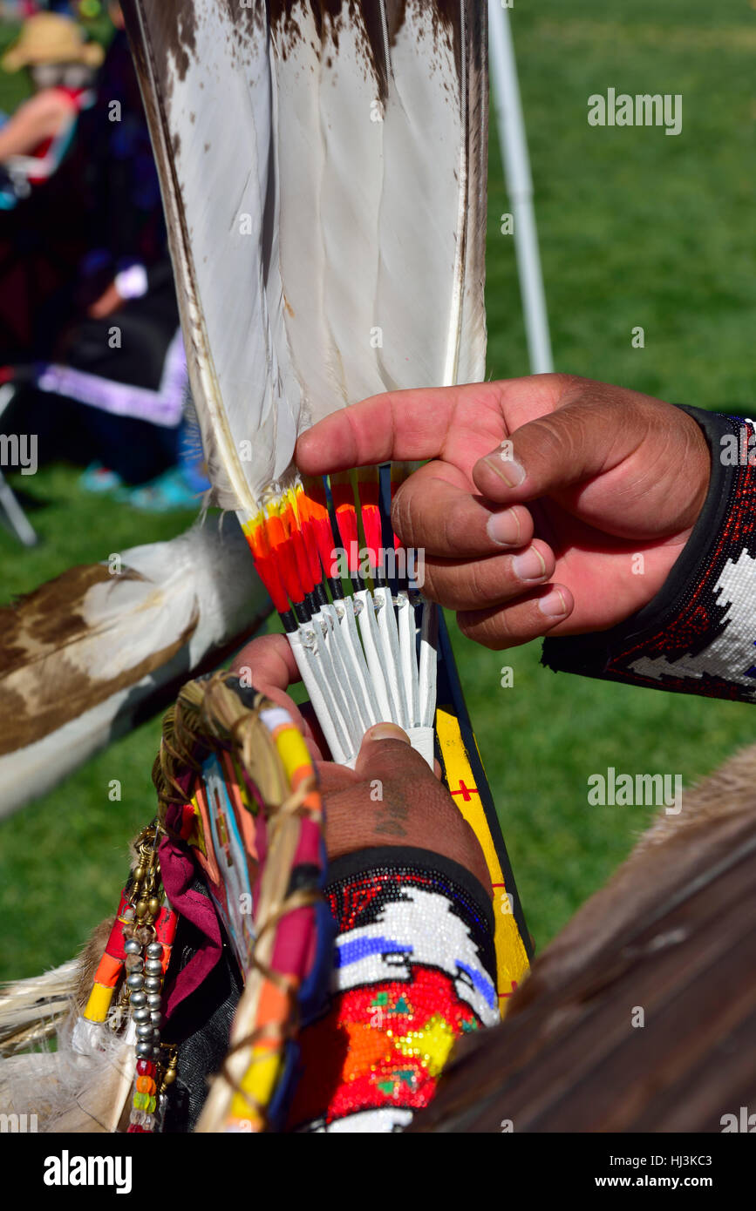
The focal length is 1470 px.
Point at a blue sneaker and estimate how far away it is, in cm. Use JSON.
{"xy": [161, 494], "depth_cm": 434.9}
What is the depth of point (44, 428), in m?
4.598
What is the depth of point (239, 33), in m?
1.333
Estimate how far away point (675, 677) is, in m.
1.536
